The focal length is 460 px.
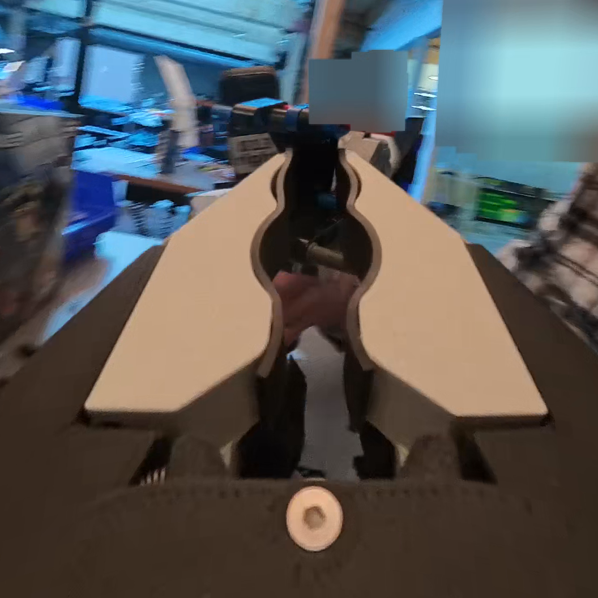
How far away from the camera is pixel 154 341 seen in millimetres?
78

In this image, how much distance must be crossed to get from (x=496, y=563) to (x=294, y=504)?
2.1 centimetres

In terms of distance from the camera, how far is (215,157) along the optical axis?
4.10 meters

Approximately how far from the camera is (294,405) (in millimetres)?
310

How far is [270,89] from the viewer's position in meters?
0.30

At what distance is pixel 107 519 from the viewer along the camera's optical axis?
56mm

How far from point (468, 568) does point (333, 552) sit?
1.3cm

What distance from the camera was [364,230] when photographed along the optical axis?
3.83 inches

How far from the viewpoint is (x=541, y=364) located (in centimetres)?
7.2

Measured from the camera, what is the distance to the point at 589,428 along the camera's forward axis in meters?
0.07

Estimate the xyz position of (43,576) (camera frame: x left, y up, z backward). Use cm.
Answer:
(2.5, -2.6, -5.3)

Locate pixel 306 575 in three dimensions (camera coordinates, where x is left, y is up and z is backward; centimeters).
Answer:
(-0.1, -2.6, -5.2)

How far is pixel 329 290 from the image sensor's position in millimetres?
296

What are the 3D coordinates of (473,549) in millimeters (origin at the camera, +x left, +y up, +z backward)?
(-18, -24, -53)
